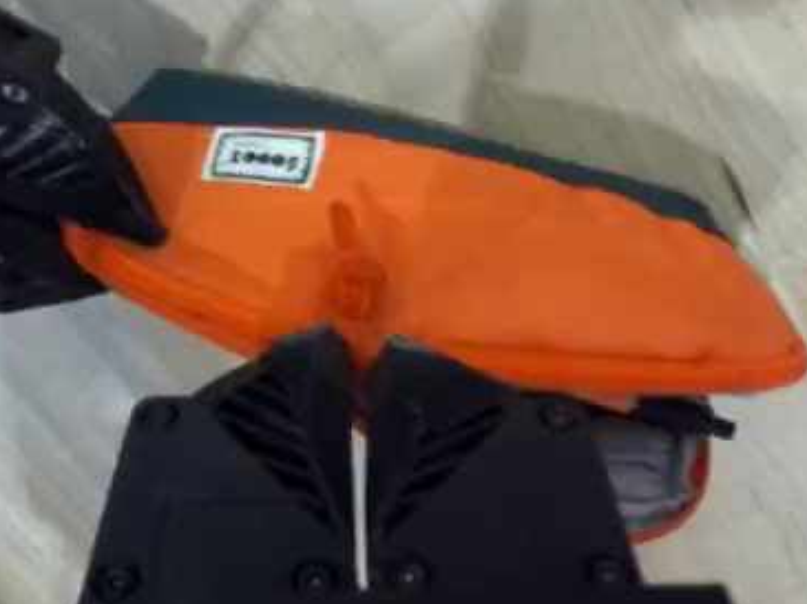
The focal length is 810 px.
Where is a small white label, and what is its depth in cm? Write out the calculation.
Position in the image: (261, 155)
Edges: (210, 152), (318, 161)
Size in the image = √((318 - 210)² + (161 - 152)²) = 108 px
Actual size ≈ 3.5 cm
Distance from the camera = focal length × actual size / size in the image = 810 × 3.5 / 108 = 26.2 cm
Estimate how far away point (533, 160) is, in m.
0.269
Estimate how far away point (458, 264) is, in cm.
23.0
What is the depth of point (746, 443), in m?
0.317
